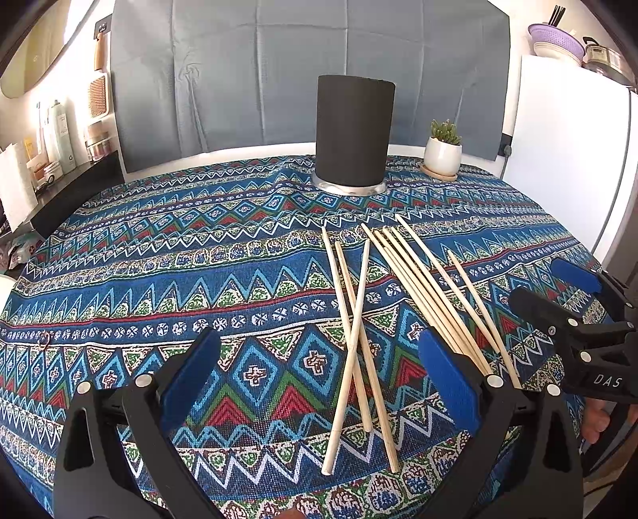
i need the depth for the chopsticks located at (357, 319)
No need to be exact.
16 centimetres.
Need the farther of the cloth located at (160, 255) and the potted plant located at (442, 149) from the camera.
The potted plant.
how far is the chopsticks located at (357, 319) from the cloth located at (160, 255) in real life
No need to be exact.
20 centimetres.
